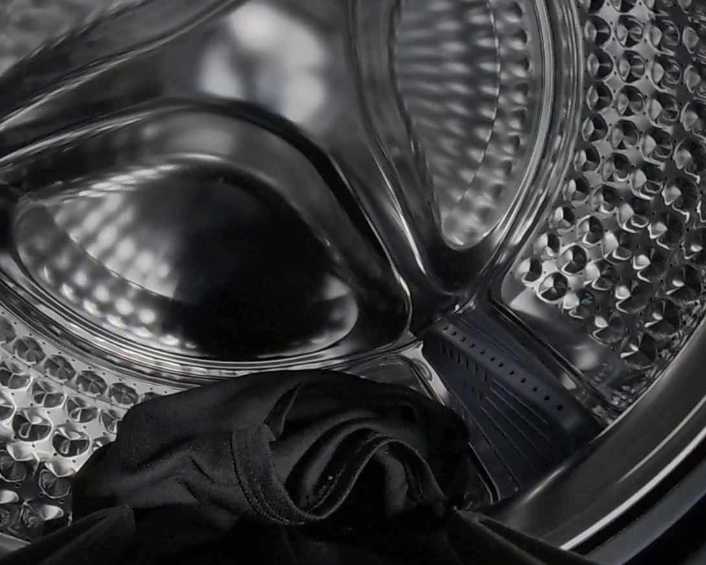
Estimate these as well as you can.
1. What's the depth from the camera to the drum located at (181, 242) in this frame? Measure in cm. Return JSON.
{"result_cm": 22}
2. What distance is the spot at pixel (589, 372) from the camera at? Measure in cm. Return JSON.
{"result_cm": 28}
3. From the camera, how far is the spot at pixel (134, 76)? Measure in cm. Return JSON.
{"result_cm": 16}
